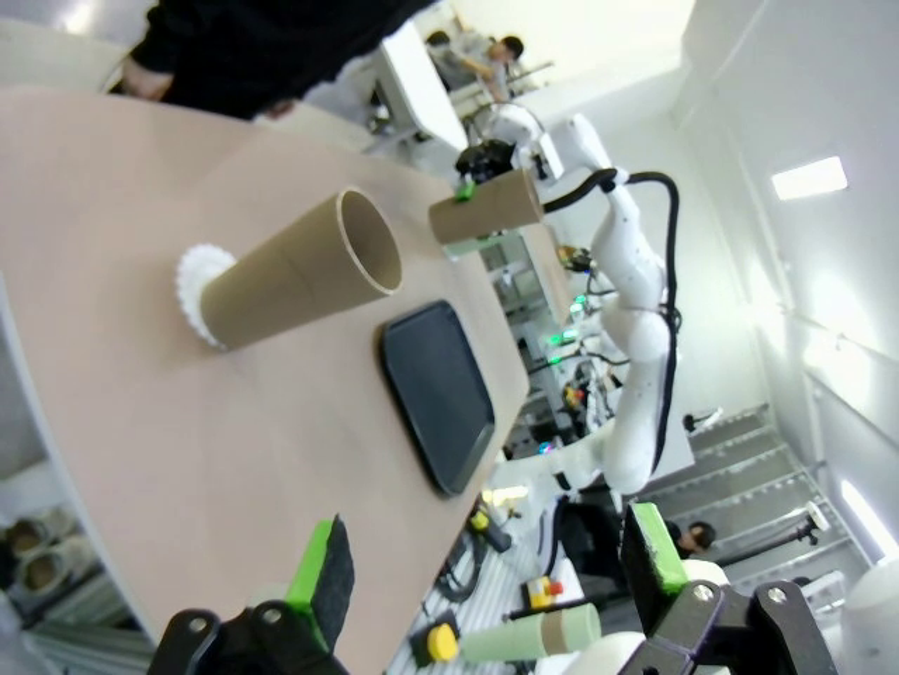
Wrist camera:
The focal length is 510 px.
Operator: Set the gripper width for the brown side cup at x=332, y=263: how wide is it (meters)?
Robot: 0.070 metres.
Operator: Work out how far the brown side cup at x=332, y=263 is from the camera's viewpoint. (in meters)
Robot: 0.339 metres.
